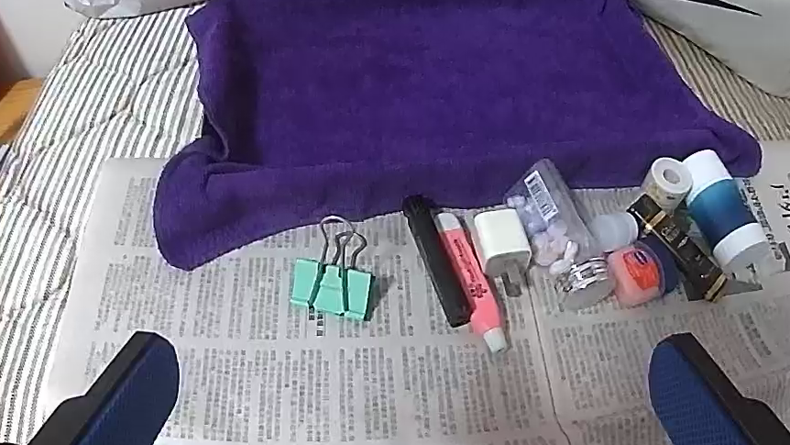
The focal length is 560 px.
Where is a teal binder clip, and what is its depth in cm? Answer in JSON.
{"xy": [334, 286], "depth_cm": 28.8}
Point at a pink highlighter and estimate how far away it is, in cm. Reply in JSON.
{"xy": [482, 303], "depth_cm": 28.7}
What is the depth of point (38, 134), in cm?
36.8
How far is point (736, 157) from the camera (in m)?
0.353
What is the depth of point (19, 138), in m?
0.368
